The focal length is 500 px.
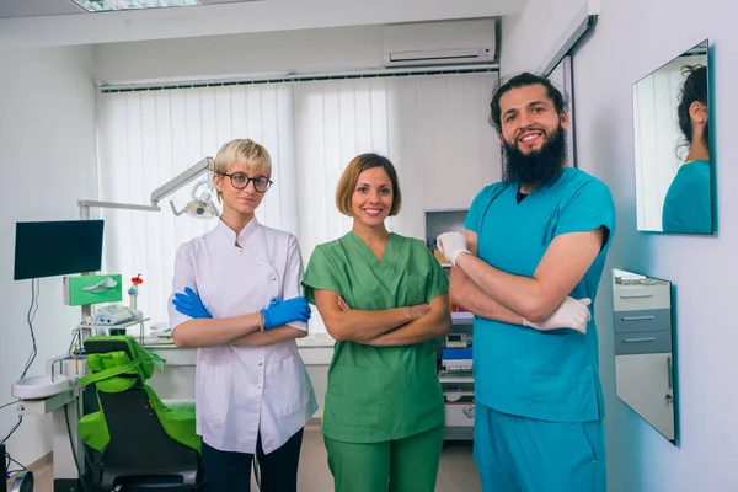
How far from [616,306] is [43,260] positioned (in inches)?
102

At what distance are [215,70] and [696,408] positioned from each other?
3.42 metres

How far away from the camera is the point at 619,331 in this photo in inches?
59.4

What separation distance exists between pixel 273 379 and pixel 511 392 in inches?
27.2

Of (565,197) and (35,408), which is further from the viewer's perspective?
(35,408)

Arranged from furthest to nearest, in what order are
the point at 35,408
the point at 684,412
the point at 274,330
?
the point at 35,408, the point at 274,330, the point at 684,412

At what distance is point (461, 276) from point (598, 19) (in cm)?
100

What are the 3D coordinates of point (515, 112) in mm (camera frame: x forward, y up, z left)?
(1287, 341, -376)

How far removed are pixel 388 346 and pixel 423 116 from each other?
2.35m

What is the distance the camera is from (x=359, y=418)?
4.69 ft

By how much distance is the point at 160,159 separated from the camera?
3609 millimetres

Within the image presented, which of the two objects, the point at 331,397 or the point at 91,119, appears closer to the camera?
the point at 331,397

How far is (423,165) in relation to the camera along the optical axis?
347cm

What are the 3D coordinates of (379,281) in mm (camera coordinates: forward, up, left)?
(1517, -106, -32)

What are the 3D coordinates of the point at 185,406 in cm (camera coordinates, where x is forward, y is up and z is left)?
(234, -75, 86)

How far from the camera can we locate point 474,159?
3445 millimetres

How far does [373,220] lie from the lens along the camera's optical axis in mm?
1547

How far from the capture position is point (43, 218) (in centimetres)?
307

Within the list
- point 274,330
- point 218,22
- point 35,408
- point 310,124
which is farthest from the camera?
point 310,124

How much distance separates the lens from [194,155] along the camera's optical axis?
3.59 m

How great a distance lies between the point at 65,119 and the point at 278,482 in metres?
2.95

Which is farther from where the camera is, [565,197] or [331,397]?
[331,397]

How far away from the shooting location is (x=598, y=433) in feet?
3.98
